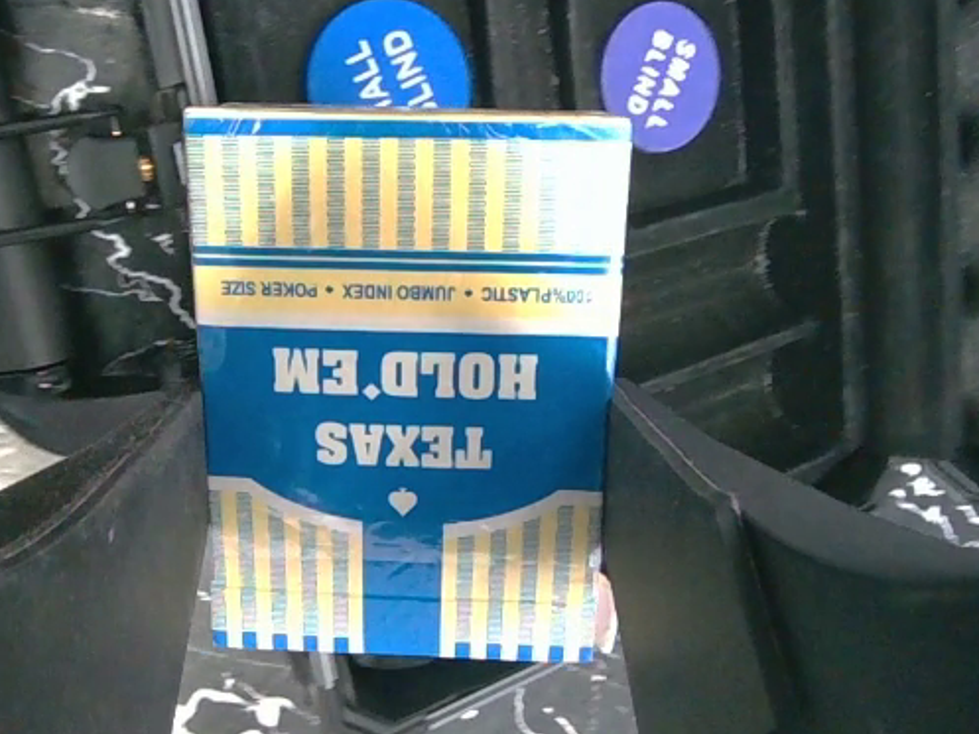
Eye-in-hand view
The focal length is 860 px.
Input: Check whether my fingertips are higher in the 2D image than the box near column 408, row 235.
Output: no
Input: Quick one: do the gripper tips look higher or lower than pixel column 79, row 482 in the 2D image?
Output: higher
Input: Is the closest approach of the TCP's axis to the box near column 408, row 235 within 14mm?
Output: no
